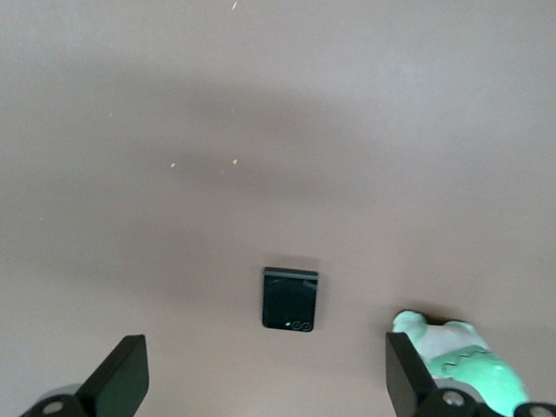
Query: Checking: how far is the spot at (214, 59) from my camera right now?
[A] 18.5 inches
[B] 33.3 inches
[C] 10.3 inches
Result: [A]
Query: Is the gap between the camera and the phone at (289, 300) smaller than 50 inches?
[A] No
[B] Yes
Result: [B]
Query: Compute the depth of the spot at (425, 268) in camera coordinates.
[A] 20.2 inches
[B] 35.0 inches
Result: [A]
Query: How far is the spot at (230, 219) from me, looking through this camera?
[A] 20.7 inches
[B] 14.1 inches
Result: [A]
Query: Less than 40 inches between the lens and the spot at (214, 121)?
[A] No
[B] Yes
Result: [B]
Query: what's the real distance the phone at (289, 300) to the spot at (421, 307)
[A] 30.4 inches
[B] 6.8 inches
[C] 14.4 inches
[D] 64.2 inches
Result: [B]
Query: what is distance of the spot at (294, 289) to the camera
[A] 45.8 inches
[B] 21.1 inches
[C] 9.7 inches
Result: [B]
